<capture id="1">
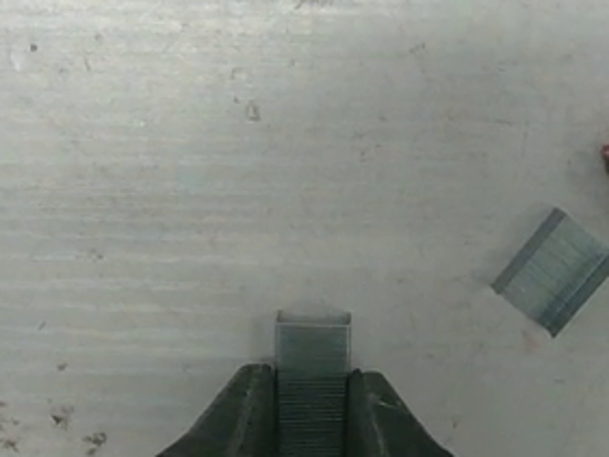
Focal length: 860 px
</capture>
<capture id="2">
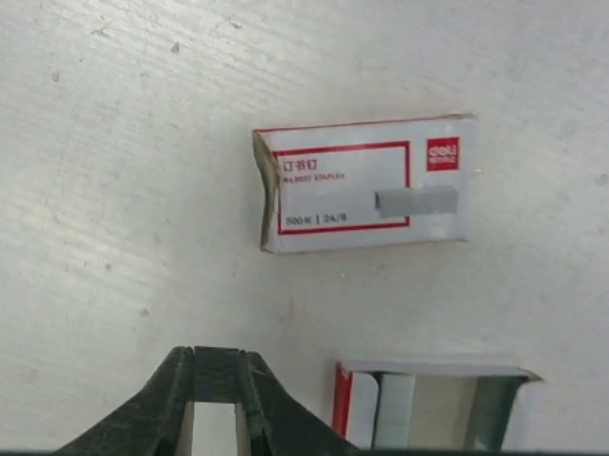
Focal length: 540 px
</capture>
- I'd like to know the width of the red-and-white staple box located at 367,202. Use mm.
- 38 mm
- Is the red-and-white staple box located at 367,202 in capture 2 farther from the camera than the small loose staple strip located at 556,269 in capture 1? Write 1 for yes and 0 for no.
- 1
